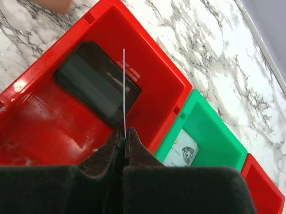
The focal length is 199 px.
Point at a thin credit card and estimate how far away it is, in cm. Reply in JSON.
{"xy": [123, 86], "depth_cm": 22.9}
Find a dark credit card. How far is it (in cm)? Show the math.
Position in the image: (95, 84)
Edges: (83, 103), (116, 64)
Span in pixels = √((116 − 83)² + (103 − 64)²) = 51 px
Physical span ≈ 5.8 cm
Distance from the camera = focal length × physical span ÷ span in pixels = 199 × 5.8 ÷ 51 = 22.6 cm
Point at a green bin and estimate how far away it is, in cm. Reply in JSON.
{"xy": [213, 132], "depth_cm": 24.1}
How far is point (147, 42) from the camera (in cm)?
17.9
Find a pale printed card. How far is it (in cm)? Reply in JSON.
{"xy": [180, 150], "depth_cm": 27.4}
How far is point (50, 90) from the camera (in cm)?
20.6
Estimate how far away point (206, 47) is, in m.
0.335
